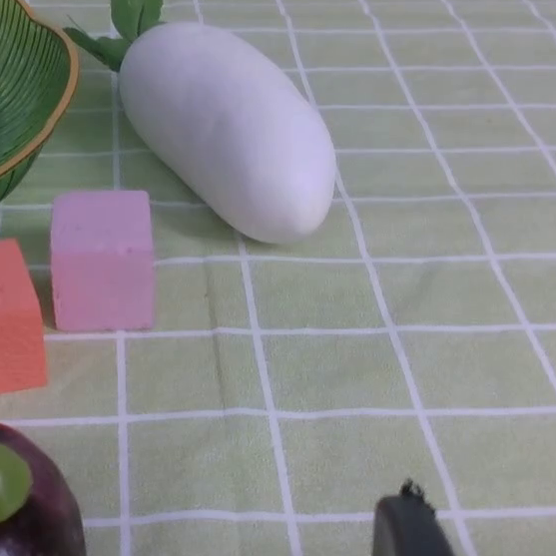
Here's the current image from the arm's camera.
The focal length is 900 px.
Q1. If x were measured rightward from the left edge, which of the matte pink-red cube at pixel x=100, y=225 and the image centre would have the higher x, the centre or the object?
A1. the centre

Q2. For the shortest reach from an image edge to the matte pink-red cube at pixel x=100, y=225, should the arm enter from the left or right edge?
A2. left

